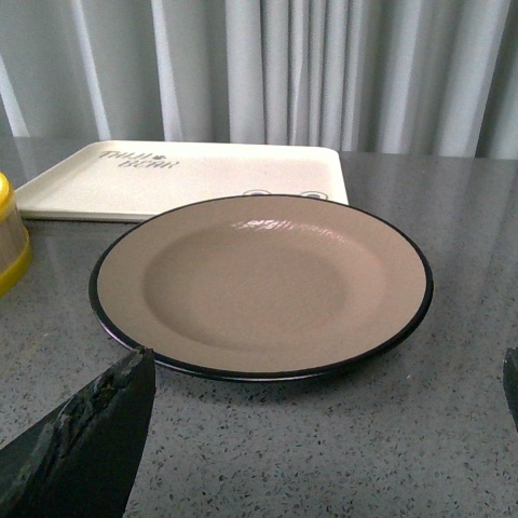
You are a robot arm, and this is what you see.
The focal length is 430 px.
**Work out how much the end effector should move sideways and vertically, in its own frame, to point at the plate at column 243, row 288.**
4.0cm to the left, 10.8cm down

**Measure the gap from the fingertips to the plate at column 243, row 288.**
22.7cm

